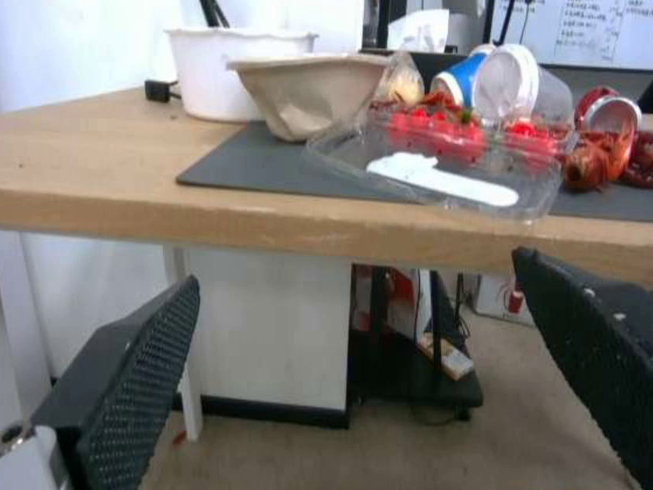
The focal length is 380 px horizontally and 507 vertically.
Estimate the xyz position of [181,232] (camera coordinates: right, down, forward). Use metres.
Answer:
(-0.105, -0.007, 0.274)

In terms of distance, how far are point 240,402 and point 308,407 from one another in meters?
0.206

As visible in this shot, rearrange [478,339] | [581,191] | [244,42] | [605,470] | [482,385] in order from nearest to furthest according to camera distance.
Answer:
1. [581,191]
2. [244,42]
3. [605,470]
4. [482,385]
5. [478,339]

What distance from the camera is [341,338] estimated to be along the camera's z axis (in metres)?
1.069

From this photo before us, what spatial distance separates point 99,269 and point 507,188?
42.90 inches

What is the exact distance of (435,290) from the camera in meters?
1.163

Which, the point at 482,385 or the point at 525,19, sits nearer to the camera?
the point at 482,385

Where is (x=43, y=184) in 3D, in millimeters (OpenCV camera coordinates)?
(-221, -35, 291)

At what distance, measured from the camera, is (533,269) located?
0.112m

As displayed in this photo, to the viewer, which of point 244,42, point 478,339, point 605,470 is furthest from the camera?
point 478,339

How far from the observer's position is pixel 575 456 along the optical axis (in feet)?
3.659

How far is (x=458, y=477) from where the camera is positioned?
1044 mm

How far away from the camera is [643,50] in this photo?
240.5cm

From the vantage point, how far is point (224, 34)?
46.7 centimetres

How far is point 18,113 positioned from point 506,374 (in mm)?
1470

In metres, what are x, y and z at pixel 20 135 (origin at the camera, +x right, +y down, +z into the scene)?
(-0.340, -0.092, 0.413)

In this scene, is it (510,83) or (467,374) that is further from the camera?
(467,374)

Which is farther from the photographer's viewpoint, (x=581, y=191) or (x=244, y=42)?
(x=244, y=42)

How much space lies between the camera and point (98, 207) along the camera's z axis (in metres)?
0.273

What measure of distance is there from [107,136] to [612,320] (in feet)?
1.542

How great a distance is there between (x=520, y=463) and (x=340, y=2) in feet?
3.411

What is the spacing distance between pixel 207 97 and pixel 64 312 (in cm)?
90.3

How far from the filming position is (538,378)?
1.380 metres
